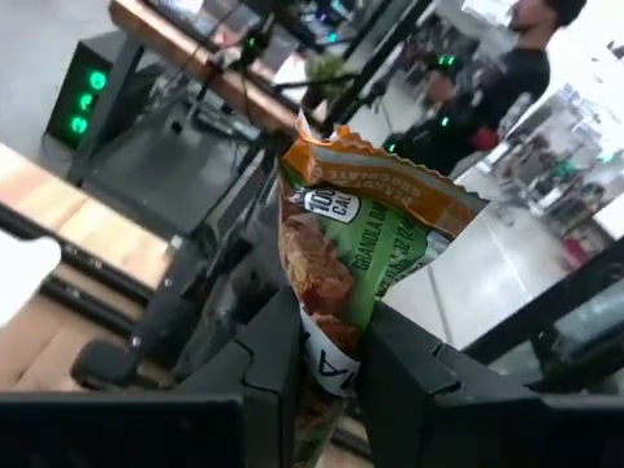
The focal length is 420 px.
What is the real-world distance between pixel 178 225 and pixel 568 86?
3.388 m

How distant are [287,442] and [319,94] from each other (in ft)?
5.062

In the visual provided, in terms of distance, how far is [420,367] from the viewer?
0.216 feet

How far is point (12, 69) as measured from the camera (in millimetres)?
1937

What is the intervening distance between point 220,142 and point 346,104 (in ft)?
3.619

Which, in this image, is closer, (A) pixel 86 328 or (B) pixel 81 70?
(A) pixel 86 328

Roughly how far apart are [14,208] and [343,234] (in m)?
0.562

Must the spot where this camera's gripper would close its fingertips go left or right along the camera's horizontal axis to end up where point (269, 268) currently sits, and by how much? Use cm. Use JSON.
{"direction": "left", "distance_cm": 3.7}

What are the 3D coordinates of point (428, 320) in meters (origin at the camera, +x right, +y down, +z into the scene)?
(0.710, 0.530, 2.606)

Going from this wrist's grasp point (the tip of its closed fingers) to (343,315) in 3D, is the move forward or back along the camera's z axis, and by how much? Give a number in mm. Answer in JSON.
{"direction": "back", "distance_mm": 25}

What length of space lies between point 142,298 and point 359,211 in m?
0.501

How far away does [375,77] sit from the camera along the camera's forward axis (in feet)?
4.616

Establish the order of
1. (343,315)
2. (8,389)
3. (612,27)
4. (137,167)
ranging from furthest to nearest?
1. (612,27)
2. (137,167)
3. (8,389)
4. (343,315)

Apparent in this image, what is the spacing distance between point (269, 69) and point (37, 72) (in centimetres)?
136.3

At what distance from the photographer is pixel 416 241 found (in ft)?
0.287

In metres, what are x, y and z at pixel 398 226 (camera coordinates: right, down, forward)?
(0.018, -0.001, 0.088)

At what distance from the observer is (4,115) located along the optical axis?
1.713 m

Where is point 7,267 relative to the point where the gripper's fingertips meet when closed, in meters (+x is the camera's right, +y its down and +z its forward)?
(-0.300, 0.012, 0.280)

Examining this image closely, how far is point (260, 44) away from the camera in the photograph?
134.0 cm

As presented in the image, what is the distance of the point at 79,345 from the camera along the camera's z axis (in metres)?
0.460

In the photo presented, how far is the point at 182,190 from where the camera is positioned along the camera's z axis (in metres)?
1.896

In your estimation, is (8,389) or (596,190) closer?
(8,389)

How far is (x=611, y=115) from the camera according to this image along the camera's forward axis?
11.132 feet

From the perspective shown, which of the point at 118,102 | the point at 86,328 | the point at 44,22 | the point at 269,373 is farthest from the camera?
the point at 44,22

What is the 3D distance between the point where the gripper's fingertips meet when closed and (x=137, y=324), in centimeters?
45.9

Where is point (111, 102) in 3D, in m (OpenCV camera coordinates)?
(-0.675, -0.443, 1.381)

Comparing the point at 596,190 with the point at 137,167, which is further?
the point at 596,190
